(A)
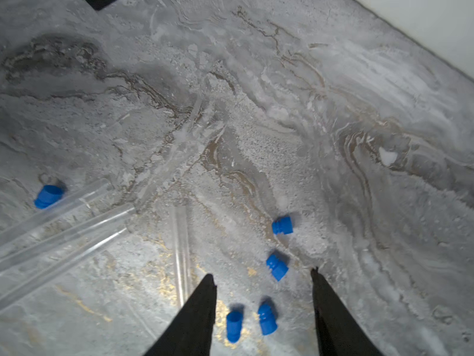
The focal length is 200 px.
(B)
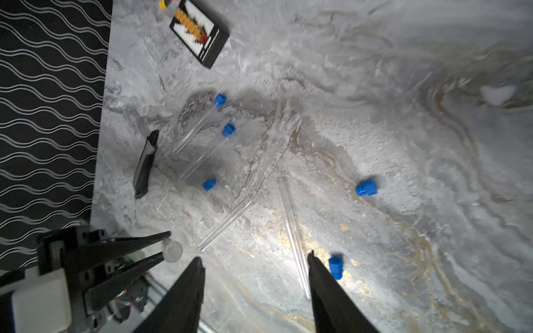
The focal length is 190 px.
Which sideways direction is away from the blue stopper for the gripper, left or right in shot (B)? left
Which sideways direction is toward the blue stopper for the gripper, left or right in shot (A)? left
